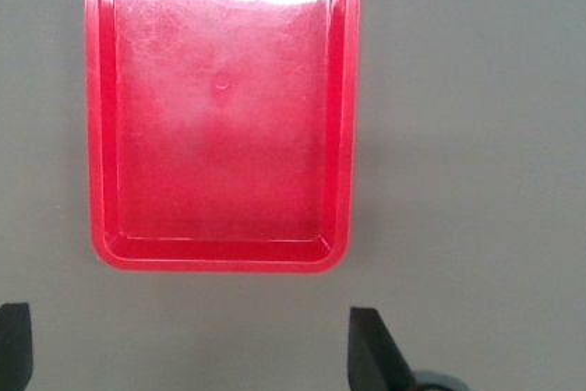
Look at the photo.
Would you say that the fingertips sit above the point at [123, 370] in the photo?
yes
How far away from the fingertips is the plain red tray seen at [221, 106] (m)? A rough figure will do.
0.41m
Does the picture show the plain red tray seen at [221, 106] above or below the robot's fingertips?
above
